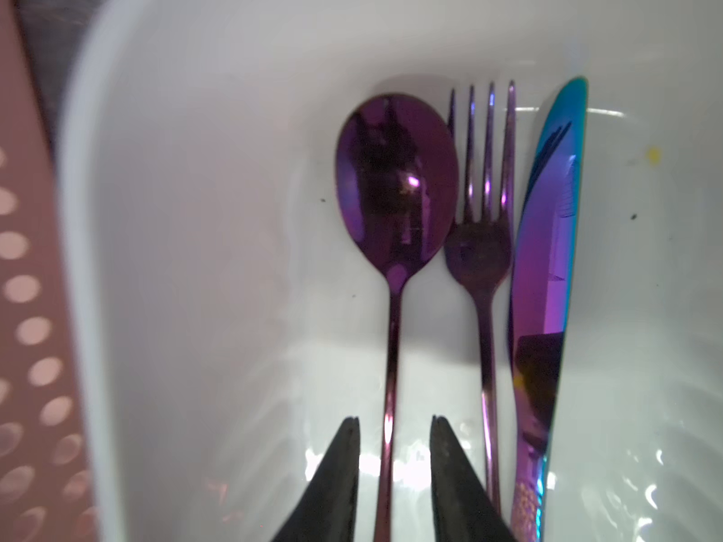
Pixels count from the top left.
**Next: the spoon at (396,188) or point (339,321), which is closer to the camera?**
the spoon at (396,188)

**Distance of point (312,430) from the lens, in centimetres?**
13.2 cm

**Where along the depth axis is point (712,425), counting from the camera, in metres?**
0.085 m

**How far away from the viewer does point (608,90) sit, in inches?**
3.4 in

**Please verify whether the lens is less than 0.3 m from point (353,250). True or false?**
true

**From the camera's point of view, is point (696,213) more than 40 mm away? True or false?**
true

